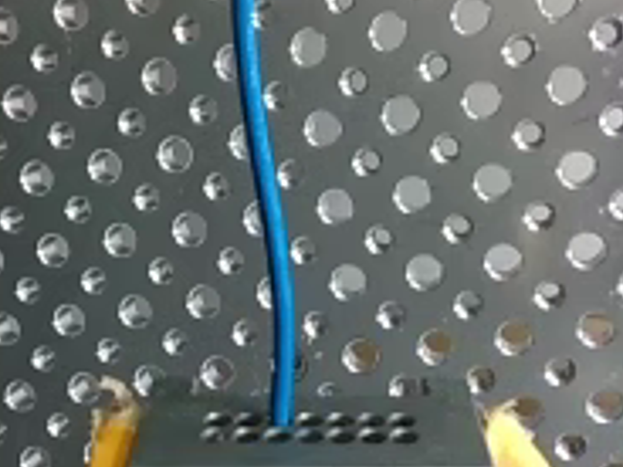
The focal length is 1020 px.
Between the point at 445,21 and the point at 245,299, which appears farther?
the point at 245,299

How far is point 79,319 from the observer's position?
283 millimetres

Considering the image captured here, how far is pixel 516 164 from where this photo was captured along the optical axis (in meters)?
0.25

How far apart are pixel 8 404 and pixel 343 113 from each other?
0.13m

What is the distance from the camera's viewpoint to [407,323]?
0.866 ft

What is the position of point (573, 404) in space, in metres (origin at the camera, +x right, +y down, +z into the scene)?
(0.067, 0.044, 0.259)

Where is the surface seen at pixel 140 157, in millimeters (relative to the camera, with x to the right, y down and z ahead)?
(-45, -20, 271)

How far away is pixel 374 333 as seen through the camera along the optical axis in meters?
0.27

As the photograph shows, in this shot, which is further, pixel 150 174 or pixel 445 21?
pixel 150 174

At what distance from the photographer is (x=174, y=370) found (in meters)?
0.28

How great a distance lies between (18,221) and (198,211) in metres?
0.05

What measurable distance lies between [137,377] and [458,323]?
9.0 cm

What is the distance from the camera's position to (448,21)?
0.823ft

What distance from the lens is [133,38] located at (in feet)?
0.87

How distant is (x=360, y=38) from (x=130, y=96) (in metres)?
0.06

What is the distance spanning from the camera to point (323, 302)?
268mm

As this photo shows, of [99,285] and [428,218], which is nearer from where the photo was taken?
[428,218]

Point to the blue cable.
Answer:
[265, 184]
